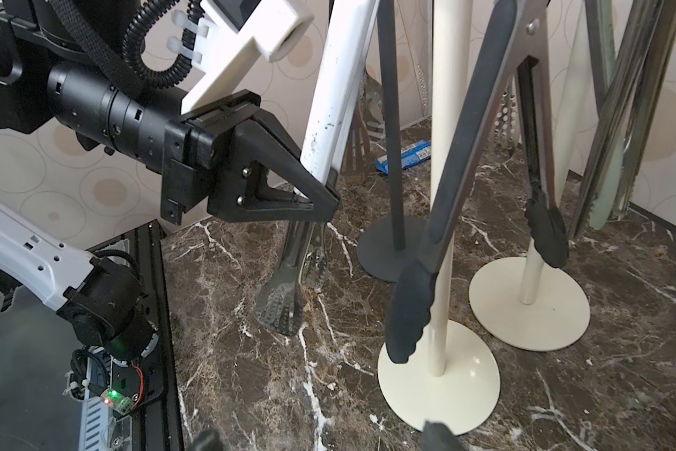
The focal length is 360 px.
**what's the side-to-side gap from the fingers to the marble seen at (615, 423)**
I'd say 29.5 cm right.

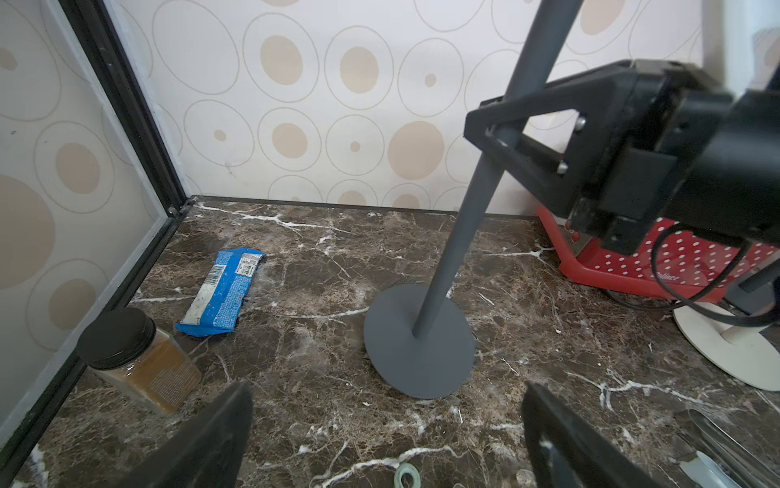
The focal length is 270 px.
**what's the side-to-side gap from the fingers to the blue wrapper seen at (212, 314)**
I'd say 20.6 cm left.

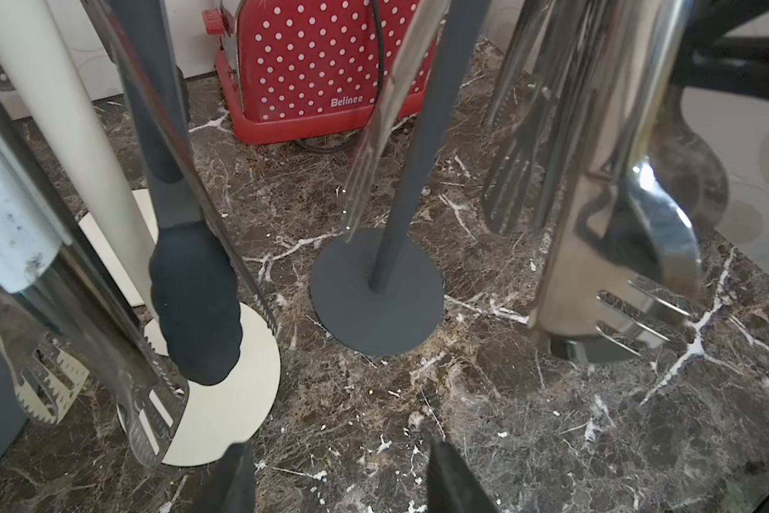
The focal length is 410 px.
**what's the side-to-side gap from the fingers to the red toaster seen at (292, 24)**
I'd say 4.6 cm left.

